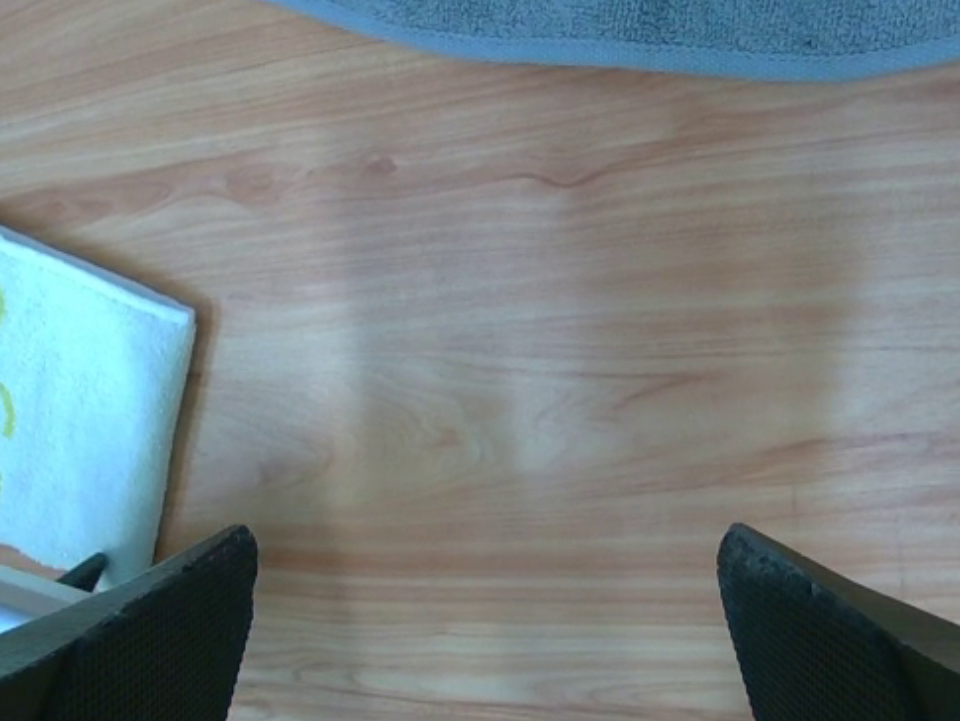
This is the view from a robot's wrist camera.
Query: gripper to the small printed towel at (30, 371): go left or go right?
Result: left
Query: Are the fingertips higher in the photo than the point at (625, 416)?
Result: no
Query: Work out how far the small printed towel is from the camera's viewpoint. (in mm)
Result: 289 millimetres
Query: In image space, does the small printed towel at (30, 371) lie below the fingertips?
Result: no
